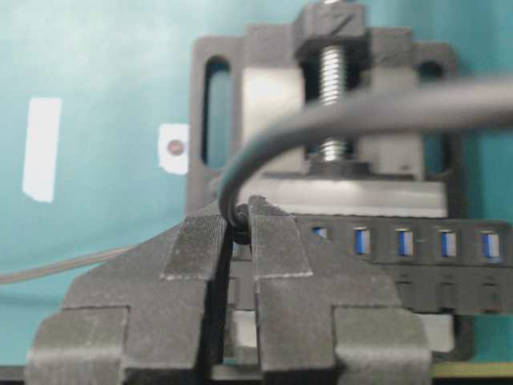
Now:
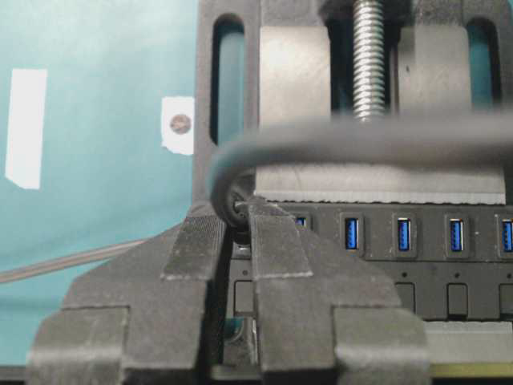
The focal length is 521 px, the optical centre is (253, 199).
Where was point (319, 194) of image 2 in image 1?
[290, 207]
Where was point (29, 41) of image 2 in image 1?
[46, 74]
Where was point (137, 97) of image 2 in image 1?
[138, 124]
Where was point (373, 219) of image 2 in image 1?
[335, 228]
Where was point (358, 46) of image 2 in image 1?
[325, 85]
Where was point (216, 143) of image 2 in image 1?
[206, 164]
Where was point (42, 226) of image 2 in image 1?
[53, 234]
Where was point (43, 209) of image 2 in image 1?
[55, 220]
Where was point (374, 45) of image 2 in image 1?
[340, 85]
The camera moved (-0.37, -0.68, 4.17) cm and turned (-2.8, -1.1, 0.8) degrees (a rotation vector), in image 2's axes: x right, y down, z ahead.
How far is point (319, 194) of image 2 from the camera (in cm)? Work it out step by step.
Match in image 1: (290, 207)
Lens distortion: small
Corrected for the turn = (290, 207) rotated by (2.8, 1.1, -0.8) degrees = (300, 181)
Disparity in x = 300 - 319 = -19 px
Pixels from centre = 300 - 253 = 47 px
Depth = (focal length * move right - pixels from centre * move ahead) / disparity = (521 * (-0.37) - 47 * 4.17) / (-19) = (-192.77 - 195.99) / (-19) = -388.76 / (-19) = 20.5 cm
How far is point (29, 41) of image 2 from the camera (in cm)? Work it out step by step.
Match in image 1: (46, 74)
Lens distortion: small
Corrected for the turn = (46, 74) rotated by (2.8, 1.1, -0.8) degrees = (53, 51)
Disparity in x = 53 - 29 = 24 px
Pixels from centre = 53 - 253 = -200 px
Depth = (focal length * move right - pixels from centre * move ahead) / disparity = (521 * (-0.37) - (-200) * 4.17) / 24 = (-192.77 - (-834)) / 24 = 641.23 / 24 = 26.7 cm
